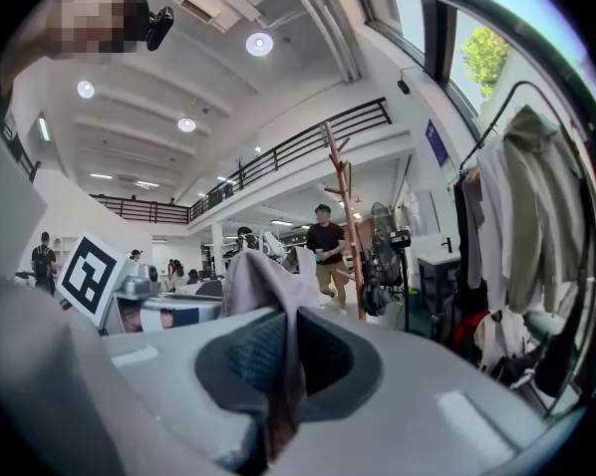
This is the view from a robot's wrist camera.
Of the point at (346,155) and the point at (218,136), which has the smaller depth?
point at (346,155)
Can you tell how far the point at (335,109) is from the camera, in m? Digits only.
2.68
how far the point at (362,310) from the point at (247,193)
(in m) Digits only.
3.60
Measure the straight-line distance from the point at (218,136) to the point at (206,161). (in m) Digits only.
1.10
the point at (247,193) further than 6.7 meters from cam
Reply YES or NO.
NO
